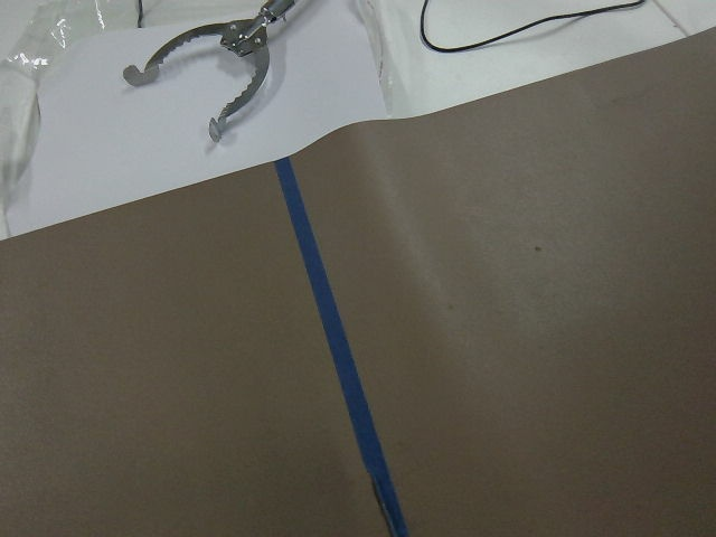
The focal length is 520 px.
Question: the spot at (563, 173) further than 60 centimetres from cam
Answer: no

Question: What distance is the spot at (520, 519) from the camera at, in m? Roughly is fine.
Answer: approx. 0.23 metres

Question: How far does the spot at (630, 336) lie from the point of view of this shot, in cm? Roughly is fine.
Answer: approx. 26 centimetres

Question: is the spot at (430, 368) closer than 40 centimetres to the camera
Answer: yes

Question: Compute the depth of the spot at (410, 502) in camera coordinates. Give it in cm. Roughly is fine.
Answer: approx. 24 centimetres

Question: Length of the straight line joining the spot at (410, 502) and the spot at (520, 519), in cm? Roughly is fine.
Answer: approx. 5 centimetres

